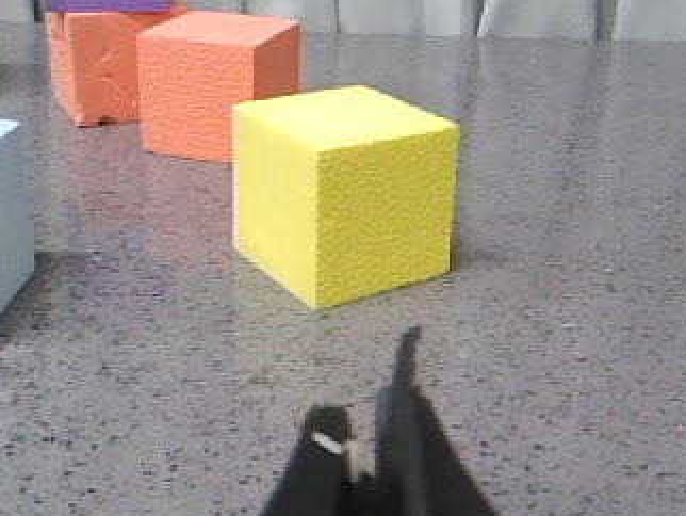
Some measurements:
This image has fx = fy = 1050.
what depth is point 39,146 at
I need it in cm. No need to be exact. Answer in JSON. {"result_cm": 52}
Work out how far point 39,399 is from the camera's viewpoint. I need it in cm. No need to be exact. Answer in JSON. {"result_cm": 32}
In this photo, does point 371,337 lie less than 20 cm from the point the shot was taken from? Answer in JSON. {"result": false}
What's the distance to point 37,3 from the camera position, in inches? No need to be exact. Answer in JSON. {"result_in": 30}
